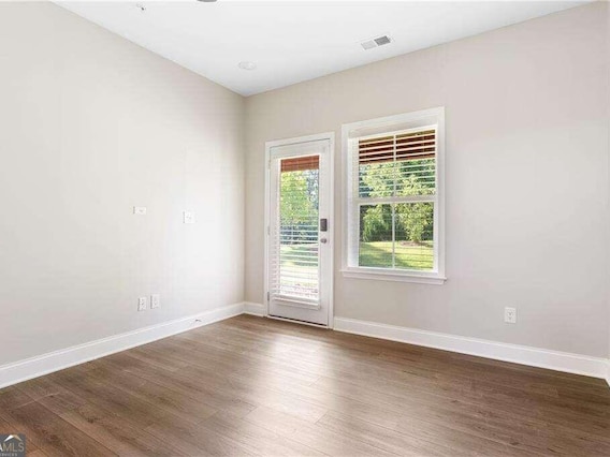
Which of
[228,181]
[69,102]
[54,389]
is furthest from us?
[228,181]

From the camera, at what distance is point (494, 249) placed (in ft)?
9.87

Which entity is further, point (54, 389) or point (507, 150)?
point (507, 150)

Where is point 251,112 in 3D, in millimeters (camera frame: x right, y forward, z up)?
(-704, 4507, 1542)

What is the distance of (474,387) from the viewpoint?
2.43m

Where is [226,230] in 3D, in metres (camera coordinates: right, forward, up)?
(-1.00, 4.31, -0.02)

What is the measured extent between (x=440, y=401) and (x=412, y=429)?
417 millimetres

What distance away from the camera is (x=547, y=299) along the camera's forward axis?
280cm

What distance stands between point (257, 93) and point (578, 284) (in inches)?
155

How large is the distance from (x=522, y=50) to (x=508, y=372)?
265cm

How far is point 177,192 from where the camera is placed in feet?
12.1

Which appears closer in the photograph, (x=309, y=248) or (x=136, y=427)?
(x=136, y=427)

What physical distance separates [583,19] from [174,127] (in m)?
3.74

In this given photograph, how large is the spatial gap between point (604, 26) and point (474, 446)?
315 centimetres

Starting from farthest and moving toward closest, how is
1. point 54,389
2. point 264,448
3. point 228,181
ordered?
1. point 228,181
2. point 54,389
3. point 264,448

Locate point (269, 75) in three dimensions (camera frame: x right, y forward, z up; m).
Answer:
(-0.41, 3.92, 1.76)

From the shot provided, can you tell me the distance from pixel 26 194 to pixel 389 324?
10.9 feet

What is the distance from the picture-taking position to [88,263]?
9.47ft

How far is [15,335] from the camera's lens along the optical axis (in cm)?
245

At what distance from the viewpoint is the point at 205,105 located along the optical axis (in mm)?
4009

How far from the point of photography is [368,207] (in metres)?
3.65

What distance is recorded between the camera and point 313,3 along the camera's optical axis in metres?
2.68
